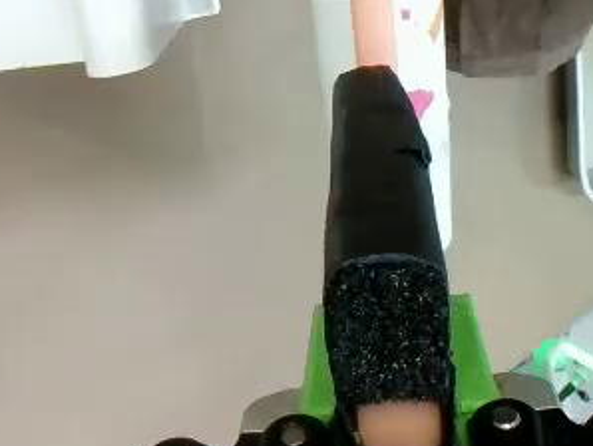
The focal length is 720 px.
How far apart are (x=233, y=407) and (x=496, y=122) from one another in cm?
28.3

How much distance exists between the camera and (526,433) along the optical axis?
10.6cm

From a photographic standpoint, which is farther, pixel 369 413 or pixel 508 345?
pixel 508 345

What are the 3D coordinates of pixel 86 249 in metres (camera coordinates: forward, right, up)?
(0.371, -0.111, -0.015)

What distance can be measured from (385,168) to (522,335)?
541 millimetres

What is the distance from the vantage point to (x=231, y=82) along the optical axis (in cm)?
39.2

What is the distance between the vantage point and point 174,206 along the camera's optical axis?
393 millimetres

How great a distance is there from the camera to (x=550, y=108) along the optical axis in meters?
0.559

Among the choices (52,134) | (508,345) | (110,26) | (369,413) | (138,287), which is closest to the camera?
(369,413)

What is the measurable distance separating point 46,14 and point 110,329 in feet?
0.603

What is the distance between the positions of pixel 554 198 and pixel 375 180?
1.672ft

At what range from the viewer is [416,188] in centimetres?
12.6

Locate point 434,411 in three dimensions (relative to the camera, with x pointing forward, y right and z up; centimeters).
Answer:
(11.5, 2.2, -3.1)

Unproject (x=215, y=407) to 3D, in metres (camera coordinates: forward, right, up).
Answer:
(0.448, -0.053, -0.117)

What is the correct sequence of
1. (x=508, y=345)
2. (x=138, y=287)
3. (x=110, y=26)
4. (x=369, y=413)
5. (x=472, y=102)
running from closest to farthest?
(x=369, y=413)
(x=110, y=26)
(x=138, y=287)
(x=472, y=102)
(x=508, y=345)

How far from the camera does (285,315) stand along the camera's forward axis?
45.9cm

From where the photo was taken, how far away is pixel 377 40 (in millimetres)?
194

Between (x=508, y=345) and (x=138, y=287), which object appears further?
(x=508, y=345)

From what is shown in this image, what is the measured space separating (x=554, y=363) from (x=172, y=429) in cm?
64.2

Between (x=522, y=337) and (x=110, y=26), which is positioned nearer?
(x=110, y=26)

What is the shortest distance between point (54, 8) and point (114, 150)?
10.4cm

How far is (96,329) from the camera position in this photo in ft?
1.270

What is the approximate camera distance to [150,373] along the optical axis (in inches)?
16.28
